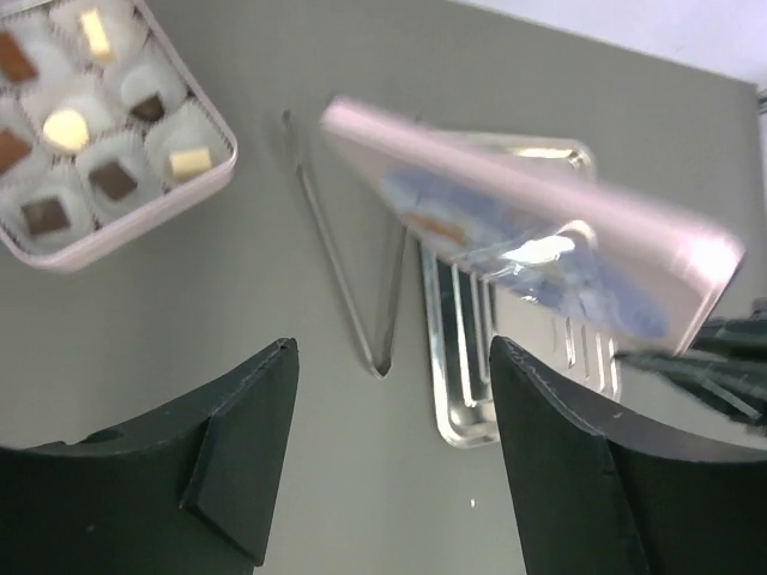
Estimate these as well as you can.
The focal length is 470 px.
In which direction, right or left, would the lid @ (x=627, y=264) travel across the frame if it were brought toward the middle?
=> Left
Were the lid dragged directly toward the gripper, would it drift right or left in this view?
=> Left
